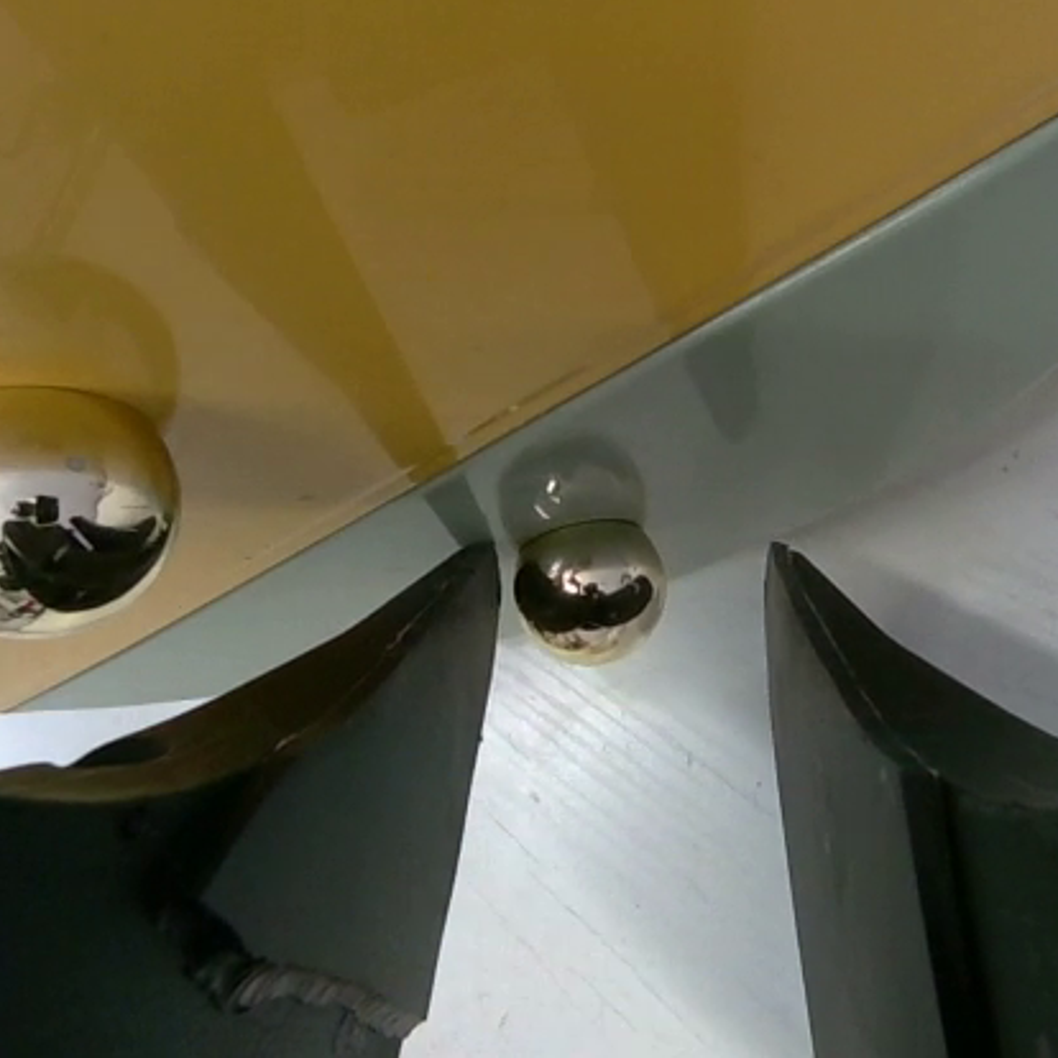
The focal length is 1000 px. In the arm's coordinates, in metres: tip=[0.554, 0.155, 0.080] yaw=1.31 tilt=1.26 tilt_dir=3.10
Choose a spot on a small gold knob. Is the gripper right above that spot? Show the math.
Small gold knob: at (589, 589)
Spot straight below the gripper: (630, 571)
Gap right in the picture ≈ -0.001 m
Gap up in the picture ≈ -0.004 m
Picture right, in the arm's axes = (cos(yaw), sin(yaw)) = (cos(1.31), sin(1.31)) = (0.258, 0.966)
Picture up, in the arm's axes = (-sin(yaw), cos(yaw)) = (-0.966, 0.258)
Move = gap right * picture right + gap up * picture up = -0.001 * (0.258, 0.966) + (-0.004) * (-0.966, 0.258) = (0.004, -0.002) m
New position = tip + move = (0.554, 0.155) + (0.004, -0.002) = (0.558, 0.153) m
Length of the move = sqrt(0.004^2 + (-0.002)^2) = 0.004 m
Lined up (within 0.02 m)? 0.004 < 0.02, so yes
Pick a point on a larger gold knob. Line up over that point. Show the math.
Larger gold knob: at (29, 507)
Spot straight below the gripper: (630, 571)
Gap right in the picture ≈ -0.001 m
Gap up in the picture ≈ -0.009 m (as if seen from straight overhead; perspective puts the point's pixel above the landing spot)
Picture right, in the arm's axes = (cos(yaw), sin(yaw)) = (cos(1.31), sin(1.31)) = (0.258, 0.966)
Picture up, in the arm's axes = (-sin(yaw), cos(yaw)) = (-0.966, 0.258)
Move = gap right * picture right + gap up * picture up = -0.001 * (0.258, 0.966) + (-0.009) * (-0.966, 0.258) = (0.008, -0.003) m
New position = tip + move = (0.554, 0.155) + (0.008, -0.003) = (0.562, 0.152) m
Length of the move = sqrt(0.008^2 + (-0.003)^2) = 0.009 m
Lined up to begin with (within 0.02 m)? 0.009 < 0.02, so yes
